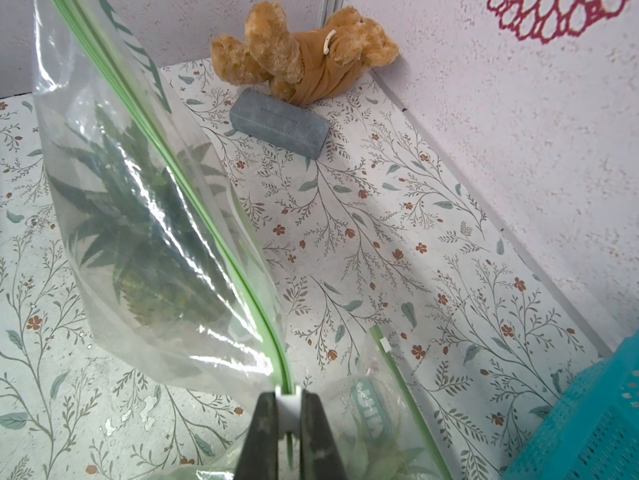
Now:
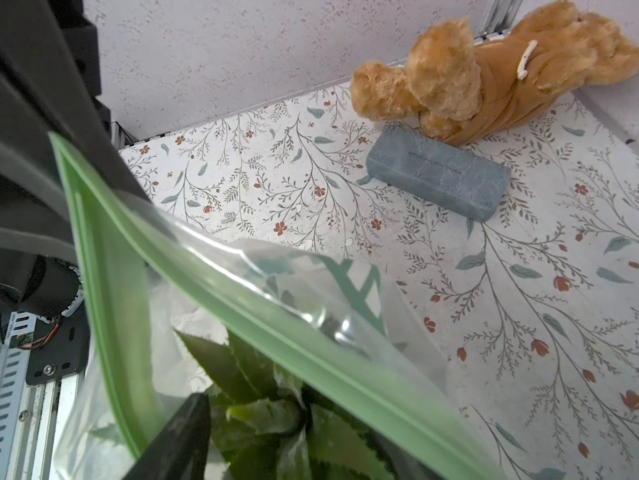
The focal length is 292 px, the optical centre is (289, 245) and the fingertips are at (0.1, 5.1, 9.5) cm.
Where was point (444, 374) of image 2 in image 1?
[290, 259]
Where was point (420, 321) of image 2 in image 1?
[274, 228]
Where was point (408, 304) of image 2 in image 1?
[265, 218]
